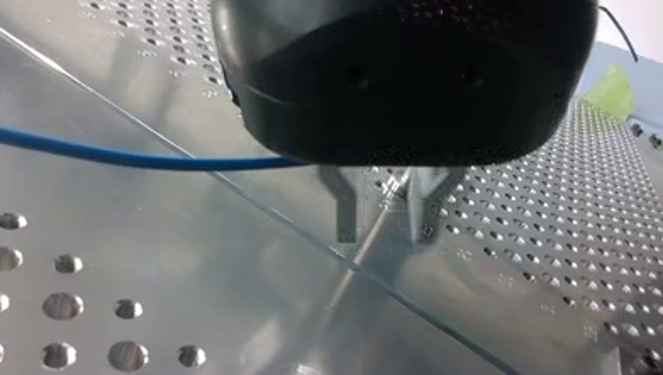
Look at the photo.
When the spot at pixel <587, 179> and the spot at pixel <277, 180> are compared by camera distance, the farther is the spot at pixel <587, 179>.
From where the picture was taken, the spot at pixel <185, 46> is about 286 mm away.
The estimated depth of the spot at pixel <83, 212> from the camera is 150 mm.
